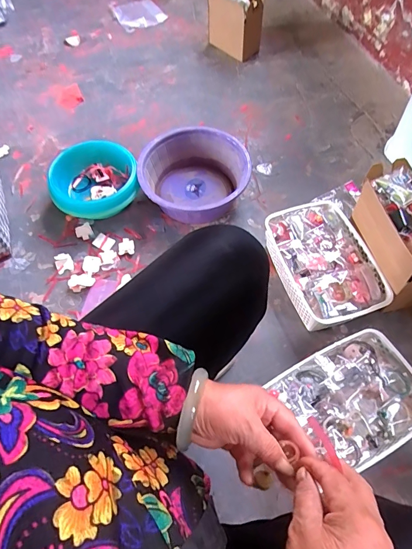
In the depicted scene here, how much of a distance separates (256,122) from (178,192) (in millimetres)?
388

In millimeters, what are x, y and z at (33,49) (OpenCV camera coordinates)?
(-748, -974, 1570)

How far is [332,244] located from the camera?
2.710ft

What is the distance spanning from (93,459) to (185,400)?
12.5 cm

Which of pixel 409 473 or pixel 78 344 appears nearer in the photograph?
pixel 78 344

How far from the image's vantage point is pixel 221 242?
0.423 metres

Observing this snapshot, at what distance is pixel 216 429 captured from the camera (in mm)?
319

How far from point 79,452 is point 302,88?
133.4 cm

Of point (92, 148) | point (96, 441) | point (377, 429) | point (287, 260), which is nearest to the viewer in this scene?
point (96, 441)

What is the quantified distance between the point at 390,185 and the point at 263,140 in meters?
0.493

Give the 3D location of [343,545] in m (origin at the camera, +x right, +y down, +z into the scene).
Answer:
(0.091, 0.180, 0.240)

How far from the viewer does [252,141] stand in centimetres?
114.4

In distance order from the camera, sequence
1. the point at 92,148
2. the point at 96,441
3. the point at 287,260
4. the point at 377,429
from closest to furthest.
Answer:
the point at 96,441
the point at 377,429
the point at 287,260
the point at 92,148

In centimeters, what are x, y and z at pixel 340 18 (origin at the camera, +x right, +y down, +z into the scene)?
(51.5, -98.2, 139.2)

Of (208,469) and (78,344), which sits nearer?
(78,344)

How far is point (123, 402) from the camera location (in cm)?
31.7

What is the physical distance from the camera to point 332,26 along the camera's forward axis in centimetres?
140.1

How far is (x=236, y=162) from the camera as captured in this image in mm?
996

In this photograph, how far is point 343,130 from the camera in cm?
111.7

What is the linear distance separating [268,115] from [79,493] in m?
1.224

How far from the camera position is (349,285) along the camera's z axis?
0.783 metres

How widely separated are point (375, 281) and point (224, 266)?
51.6cm

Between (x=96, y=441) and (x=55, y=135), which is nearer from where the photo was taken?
(x=96, y=441)
